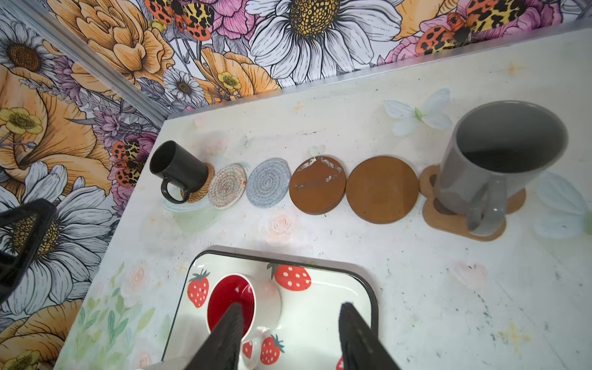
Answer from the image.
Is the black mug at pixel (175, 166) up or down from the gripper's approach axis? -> down
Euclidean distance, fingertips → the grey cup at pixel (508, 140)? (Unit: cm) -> 30.1 centimetres
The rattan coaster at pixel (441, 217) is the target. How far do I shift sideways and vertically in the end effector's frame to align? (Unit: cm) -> right 21.7 centimetres; down 7.0 centimetres
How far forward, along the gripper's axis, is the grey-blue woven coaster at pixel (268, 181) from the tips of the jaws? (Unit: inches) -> 13.6 inches
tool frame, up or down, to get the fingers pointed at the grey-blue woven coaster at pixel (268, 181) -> down
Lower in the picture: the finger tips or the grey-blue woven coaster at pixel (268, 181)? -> the finger tips
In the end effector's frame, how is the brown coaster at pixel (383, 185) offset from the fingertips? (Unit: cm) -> right 15.5 centimetres; down 5.0 centimetres; forward 24.4 centimetres
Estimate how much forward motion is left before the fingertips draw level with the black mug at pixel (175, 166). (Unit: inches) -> 14.5 inches
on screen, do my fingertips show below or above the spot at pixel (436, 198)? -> below
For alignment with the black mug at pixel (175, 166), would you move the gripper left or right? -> left
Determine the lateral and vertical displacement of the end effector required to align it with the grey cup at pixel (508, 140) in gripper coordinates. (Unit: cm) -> right 24.7 centimetres; up 3.5 centimetres
